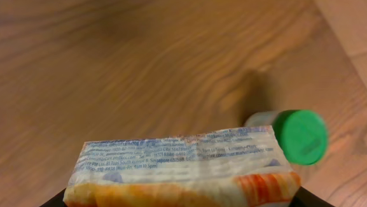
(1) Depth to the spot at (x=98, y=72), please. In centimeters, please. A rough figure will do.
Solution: approximately 27 centimeters
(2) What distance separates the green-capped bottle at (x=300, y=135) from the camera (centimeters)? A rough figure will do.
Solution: approximately 25 centimeters
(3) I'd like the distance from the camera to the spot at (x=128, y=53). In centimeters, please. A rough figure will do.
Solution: approximately 28 centimeters
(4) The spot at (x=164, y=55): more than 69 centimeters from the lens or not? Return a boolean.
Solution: false
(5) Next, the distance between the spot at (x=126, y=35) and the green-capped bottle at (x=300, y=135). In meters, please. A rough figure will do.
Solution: approximately 0.26 meters
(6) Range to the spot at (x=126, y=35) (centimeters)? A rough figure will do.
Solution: approximately 28 centimeters
